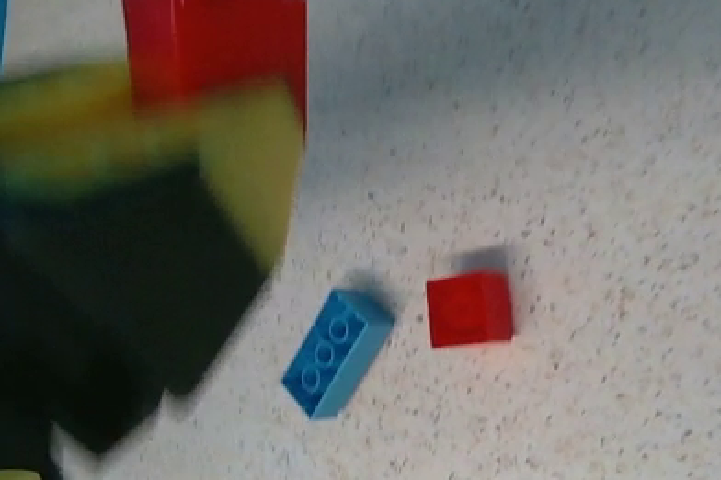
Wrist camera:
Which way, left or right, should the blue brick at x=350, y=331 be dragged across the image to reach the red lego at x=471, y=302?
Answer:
right
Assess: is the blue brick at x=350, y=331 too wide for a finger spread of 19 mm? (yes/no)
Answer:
yes
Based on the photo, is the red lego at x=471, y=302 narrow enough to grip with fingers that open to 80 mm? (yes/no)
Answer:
yes
